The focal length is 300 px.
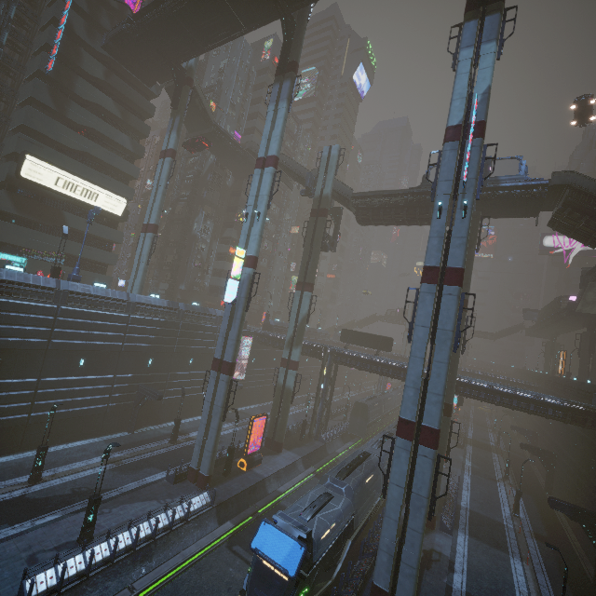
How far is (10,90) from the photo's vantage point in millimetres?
31875

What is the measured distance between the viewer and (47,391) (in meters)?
24.7

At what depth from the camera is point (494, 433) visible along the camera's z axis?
6100cm

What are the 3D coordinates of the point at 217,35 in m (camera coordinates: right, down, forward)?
(-8.14, -26.50, 30.12)

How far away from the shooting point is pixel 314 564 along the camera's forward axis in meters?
14.2

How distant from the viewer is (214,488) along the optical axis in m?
22.0

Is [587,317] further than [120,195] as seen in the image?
Yes

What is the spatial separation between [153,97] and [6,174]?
70.5 feet

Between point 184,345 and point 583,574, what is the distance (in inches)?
1594

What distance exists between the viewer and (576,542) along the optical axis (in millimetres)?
26719

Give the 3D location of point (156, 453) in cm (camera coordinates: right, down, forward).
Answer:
(-1310, 1448, 2767)

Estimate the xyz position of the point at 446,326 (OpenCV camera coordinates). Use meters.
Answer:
(8.36, 1.60, 16.77)

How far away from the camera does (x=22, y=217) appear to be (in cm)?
3122

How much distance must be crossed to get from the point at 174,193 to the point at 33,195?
841 inches

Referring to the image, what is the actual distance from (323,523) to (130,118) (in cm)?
4798

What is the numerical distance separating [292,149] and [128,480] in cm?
6651

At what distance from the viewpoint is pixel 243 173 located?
5091 cm

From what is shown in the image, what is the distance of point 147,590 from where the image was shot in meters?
15.6

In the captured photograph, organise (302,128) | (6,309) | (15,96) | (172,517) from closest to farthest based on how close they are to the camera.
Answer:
1. (172,517)
2. (6,309)
3. (15,96)
4. (302,128)

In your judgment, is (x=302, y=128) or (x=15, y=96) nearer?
(x=15, y=96)

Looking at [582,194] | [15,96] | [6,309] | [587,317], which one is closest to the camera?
[6,309]

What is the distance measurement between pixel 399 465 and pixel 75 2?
5331 cm

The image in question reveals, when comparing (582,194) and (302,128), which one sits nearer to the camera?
(582,194)
